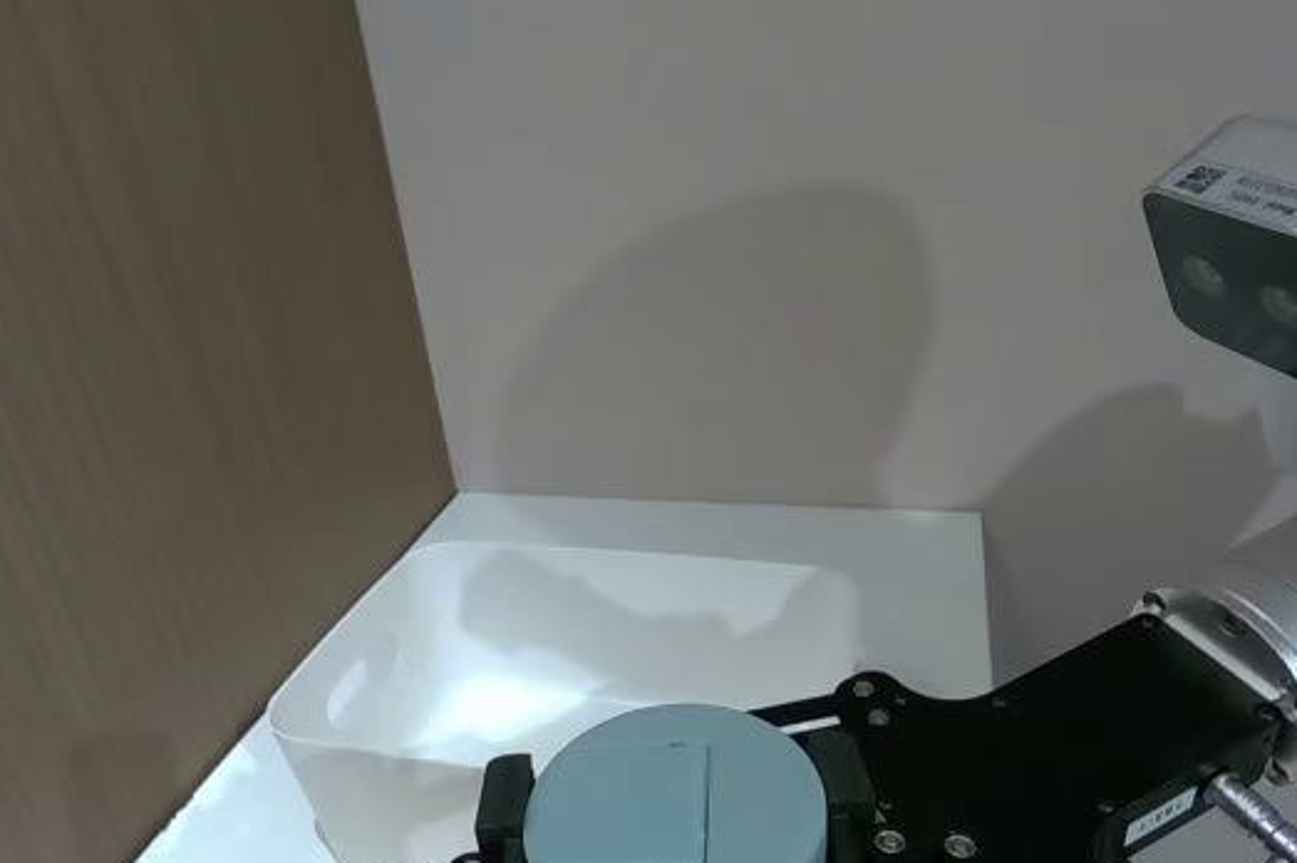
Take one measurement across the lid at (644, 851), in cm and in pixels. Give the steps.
Actual size ≈ 5.1 cm
Opposite edges: (527, 859), (824, 841)
Size in the image = √((824 − 527)² + (859 − 841)²) = 298 px
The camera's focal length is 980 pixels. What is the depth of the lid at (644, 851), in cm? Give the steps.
Distance from the camera = focal length × actual size / size in the image = 980 × 5.1 / 298 = 16.8 cm
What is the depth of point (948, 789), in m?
0.233
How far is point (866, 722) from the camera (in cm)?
25.3
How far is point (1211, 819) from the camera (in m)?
0.917
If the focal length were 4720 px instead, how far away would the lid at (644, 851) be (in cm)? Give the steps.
Distance from the camera = focal length × actual size / size in the image = 4720 × 5.1 / 298 = 80.8 cm
